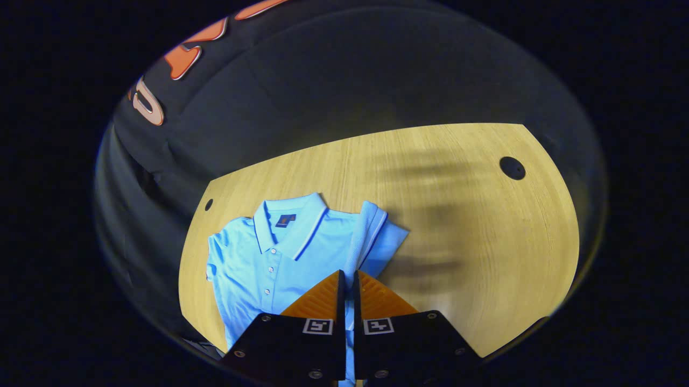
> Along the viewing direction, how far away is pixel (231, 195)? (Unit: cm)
42.6 cm
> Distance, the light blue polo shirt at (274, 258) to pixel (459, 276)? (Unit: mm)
263 mm
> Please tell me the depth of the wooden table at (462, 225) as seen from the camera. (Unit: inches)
6.9 in
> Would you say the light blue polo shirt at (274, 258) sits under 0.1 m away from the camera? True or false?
False
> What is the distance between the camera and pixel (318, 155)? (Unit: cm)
35.4 cm
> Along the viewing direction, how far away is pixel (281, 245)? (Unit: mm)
248 mm
